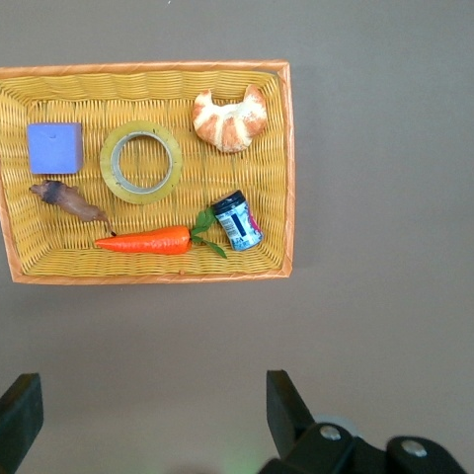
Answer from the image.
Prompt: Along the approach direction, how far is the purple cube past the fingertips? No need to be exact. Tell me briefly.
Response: Close to 35 centimeters.

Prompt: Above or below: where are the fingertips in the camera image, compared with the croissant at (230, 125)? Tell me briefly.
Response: In the camera image, the fingertips are below the croissant at (230, 125).

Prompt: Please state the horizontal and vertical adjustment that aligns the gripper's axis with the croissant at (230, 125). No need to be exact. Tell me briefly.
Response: Go 8 centimeters right and 17 centimeters up.

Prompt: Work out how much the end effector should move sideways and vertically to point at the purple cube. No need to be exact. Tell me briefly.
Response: 15 centimeters left and 14 centimeters up, roughly.

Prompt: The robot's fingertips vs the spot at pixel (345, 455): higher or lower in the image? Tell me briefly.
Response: In the image, the robot's fingertips appear higher than the spot at pixel (345, 455).

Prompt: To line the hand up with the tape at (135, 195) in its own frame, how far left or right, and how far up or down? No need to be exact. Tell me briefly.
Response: Go 5 centimeters left and 8 centimeters up.

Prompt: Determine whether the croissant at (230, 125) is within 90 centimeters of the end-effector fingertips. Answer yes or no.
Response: yes

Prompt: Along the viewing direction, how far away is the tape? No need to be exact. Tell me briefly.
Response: Looks like 53 centimeters.

